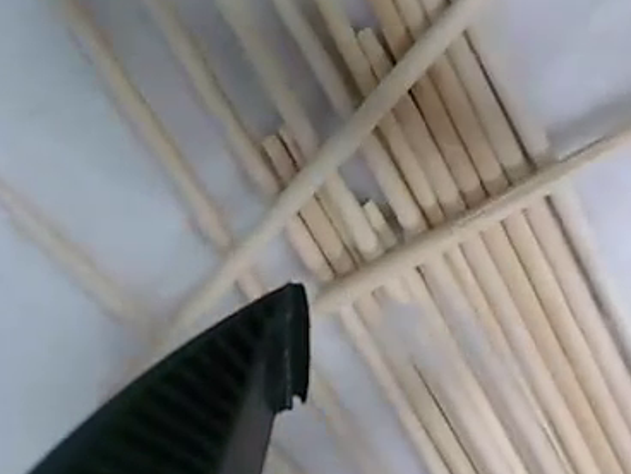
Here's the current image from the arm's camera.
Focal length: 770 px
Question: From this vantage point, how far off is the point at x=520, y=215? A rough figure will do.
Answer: 0.18 m

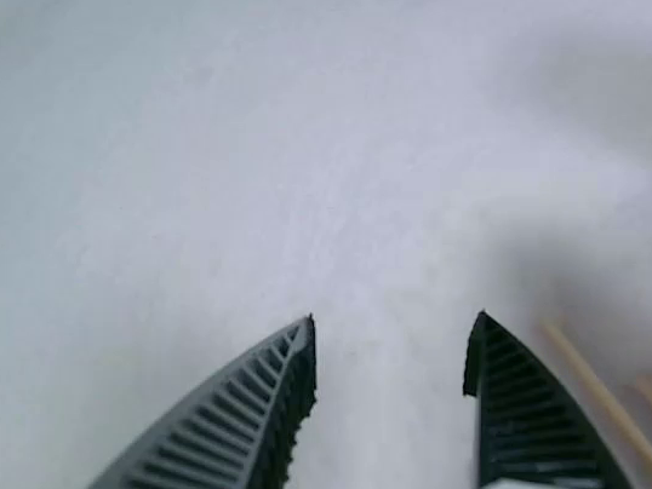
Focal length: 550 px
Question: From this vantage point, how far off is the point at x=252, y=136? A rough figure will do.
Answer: 0.30 m

